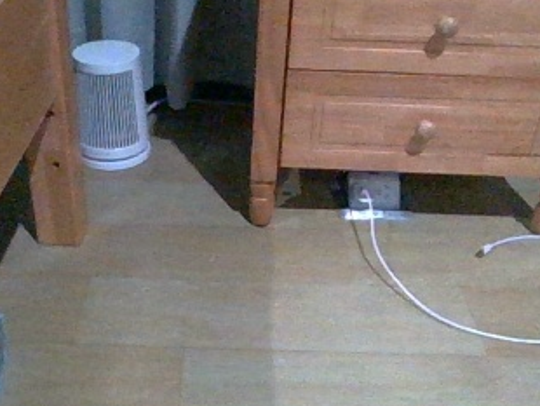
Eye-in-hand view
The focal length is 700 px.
> Based on this photo, what's the distance between the surface at [77, 220] and the surface at [373, 208]? (Unit: cm)
44.9 cm.
> how far away is the surface at [297, 342] from the camera in this shot
(Unit: cm)
84.8 cm.
> What is the distance between the camera and the surface at [537, 203]? (Unit: cm)
104.0 cm.
> does the surface at [77, 220] exceed 200 cm in distance from the camera
No.
> How far away does the surface at [448, 13] sit from the point where this was shot? (Unit: cm)
85.9 cm.
